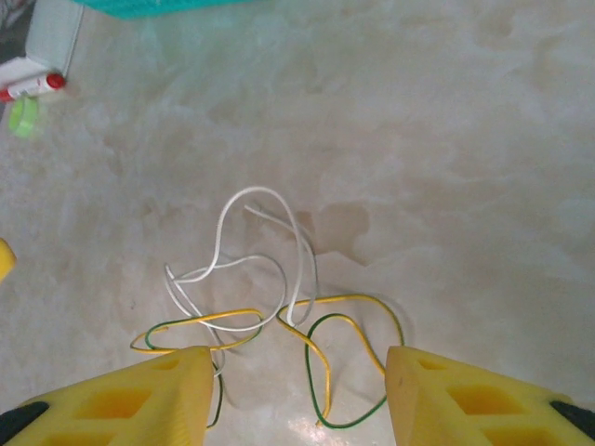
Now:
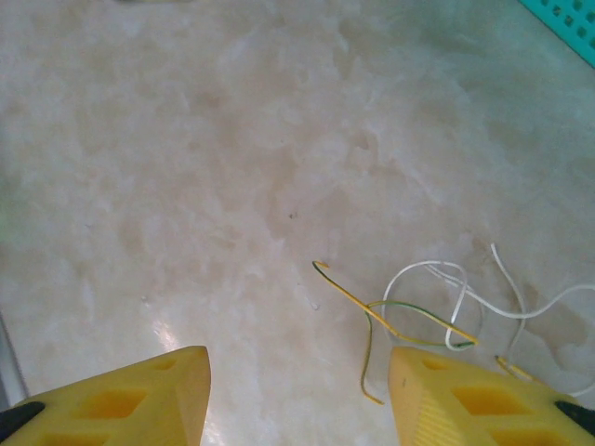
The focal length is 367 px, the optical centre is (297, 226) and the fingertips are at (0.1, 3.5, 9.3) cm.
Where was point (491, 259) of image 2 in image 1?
[260, 217]
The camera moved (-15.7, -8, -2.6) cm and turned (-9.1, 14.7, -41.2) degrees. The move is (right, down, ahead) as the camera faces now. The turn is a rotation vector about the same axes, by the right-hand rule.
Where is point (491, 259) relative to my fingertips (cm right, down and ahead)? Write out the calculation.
Same point in image 1: (260, 217)
Lens distortion: small
Corrected for the turn = (260, 217) rotated by (9.1, -14.7, 41.2) degrees = (204, 102)
Disparity in x = 204 - 491 = -287 px
Pixels from centre = 204 - 297 = -93 px
Depth = (focal length * move right - pixels from centre * move ahead) / disparity = (367 * (-15.7) - (-93) * (-2.6)) / (-287) = (-5761.9 - 241.8) / (-287) = -6003.7 / (-287) = 20.9 cm
Right of the camera = (x - centre x) * depth / focal length = (491 - 297) * 20.9 / 367 = 11.0 cm
Down from the camera = (y - centre y) * depth / focal length = (259 - 226) * 20.9 / 367 = 1.9 cm
Offset = (right, down, depth) - fingertips = (11.0, 1.9, 20.9) - (0.1, 3.5, 9.3) = (10.9, -1.6, 11.6) cm
Would the fingertips close on that exact spot? no
